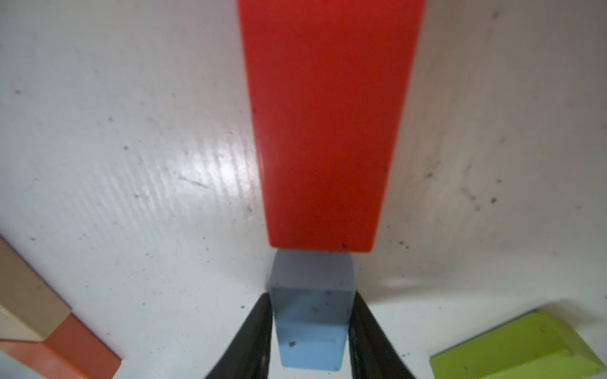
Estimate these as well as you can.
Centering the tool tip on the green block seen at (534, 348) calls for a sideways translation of 94 mm right.
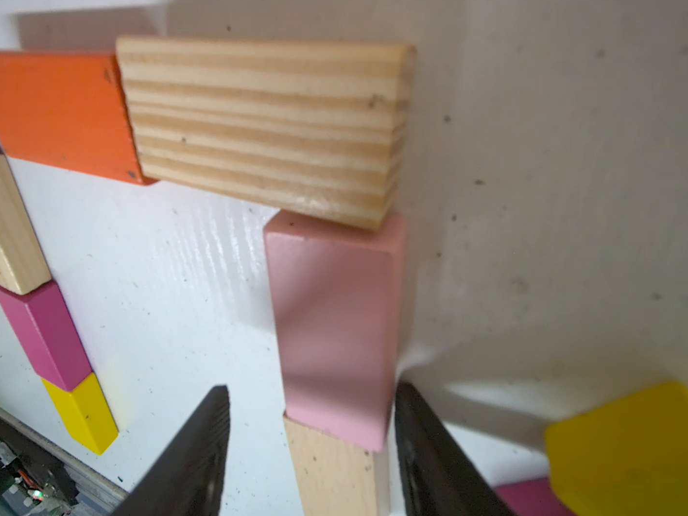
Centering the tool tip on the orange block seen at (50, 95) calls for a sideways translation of 65 mm left.
